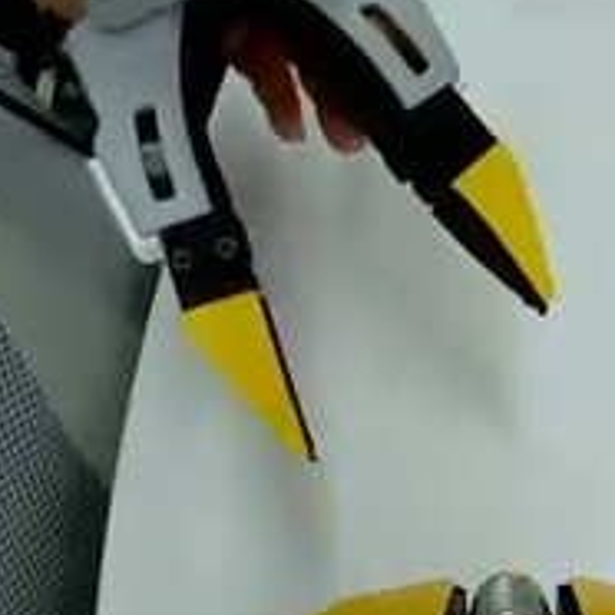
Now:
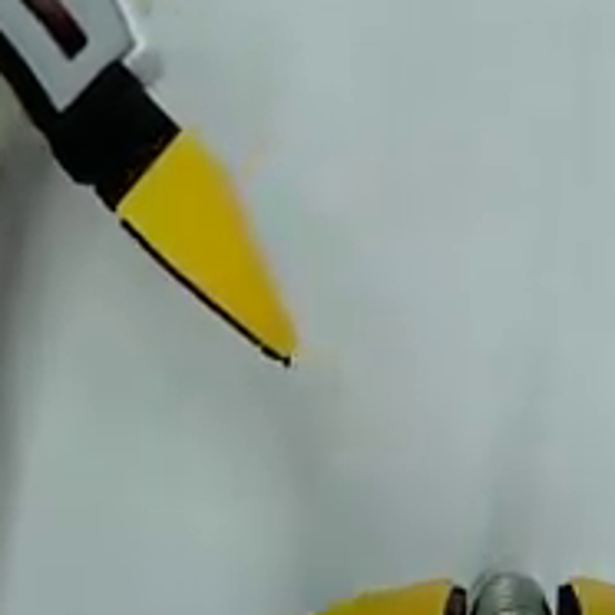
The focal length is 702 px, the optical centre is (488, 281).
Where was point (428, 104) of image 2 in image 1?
[569, 114]
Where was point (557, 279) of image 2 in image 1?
out of view
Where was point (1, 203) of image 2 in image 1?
hidden
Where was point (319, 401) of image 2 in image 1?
[539, 318]
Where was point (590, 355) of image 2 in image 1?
out of view
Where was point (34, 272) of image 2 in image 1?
[264, 246]
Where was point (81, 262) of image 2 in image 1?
[309, 236]
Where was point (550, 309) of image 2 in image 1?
out of view
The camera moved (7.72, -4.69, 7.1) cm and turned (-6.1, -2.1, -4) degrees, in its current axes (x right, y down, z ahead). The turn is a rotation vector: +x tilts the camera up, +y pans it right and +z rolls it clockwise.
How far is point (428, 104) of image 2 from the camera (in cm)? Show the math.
Match in image 1: (569, 114)
Lens distortion: small
Without the rotation = (569, 114) rotated by (6.1, 2.1, 4) degrees = (613, 39)
Shift in x = 613 - 428 = 185 px
Pixels from centre = 613 - 488 = 125 px
Depth = (focal length * move right - pixels from centre * move ahead) / shift = (702 * 7.72 - 125 * 7.1) / 185 = (5419.44 - 887.5) / 185 = 4531.94 / 185 = 24.5 cm
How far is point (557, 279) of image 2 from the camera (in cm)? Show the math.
Match in image 1: out of view, so can't triangulate
Depth by eye ≈ 21.3 cm
